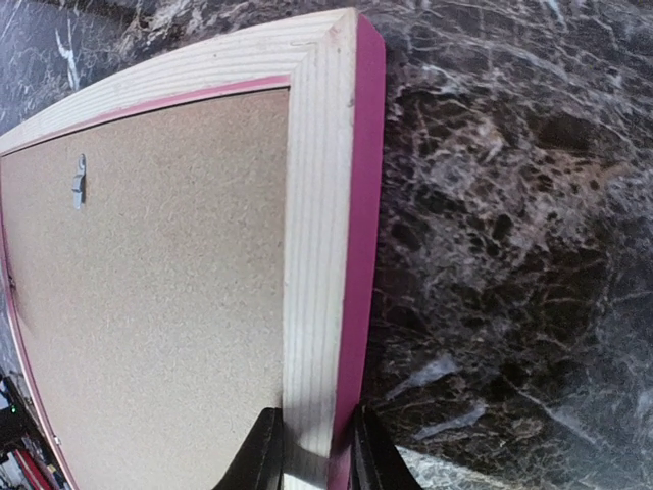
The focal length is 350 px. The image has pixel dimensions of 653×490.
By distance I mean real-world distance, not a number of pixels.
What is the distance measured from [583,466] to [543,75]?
10.4 cm

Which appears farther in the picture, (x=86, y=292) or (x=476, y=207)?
(x=86, y=292)

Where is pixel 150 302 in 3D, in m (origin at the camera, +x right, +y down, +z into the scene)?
(-0.063, 0.021, 0.120)

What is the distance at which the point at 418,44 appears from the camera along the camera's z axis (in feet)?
0.236

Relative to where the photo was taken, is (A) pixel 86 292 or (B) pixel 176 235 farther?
(A) pixel 86 292

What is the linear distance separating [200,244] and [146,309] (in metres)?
0.044

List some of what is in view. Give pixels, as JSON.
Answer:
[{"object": "small hanger", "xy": [78, 184]}]

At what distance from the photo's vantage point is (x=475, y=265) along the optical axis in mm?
75

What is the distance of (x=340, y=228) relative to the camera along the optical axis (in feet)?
0.223

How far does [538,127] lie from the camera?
63mm

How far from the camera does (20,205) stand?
18.8 centimetres

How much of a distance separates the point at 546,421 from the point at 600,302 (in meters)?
0.034

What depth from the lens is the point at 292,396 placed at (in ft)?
0.264

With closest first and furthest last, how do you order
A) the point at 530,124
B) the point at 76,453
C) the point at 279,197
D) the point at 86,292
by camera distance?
the point at 530,124 → the point at 279,197 → the point at 86,292 → the point at 76,453

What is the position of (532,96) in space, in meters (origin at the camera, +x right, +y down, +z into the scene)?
(0.048, -0.033, 0.063)

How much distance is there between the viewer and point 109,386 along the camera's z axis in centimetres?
15.3

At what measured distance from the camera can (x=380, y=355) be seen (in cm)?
9.0

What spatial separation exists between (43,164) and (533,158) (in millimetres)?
230
